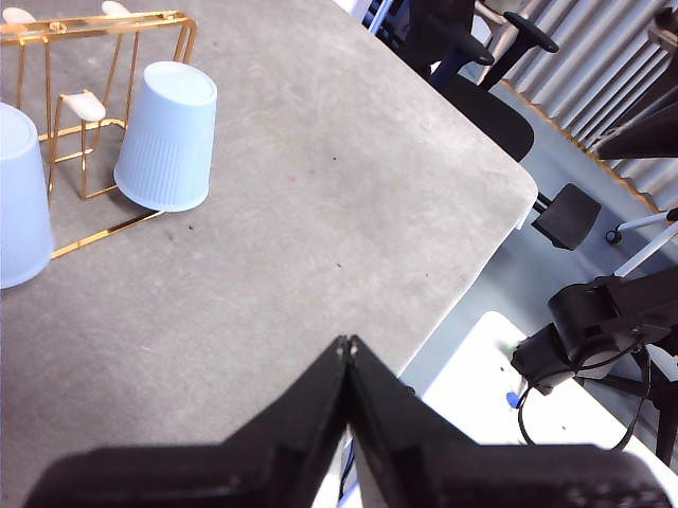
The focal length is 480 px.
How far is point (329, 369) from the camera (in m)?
0.108
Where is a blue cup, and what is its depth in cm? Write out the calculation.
Location: (161, 171)
Endpoints: (153, 208), (193, 68)
Size in pixels = √((193 - 153)² + (208 - 68)²) = 146 px
True size ≈ 13.1 cm
Distance from the camera = focal length · true size / size in pixels = 480 · 13.1 / 146 = 43.1 cm
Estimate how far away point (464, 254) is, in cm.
66.6
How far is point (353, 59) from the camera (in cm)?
88.0
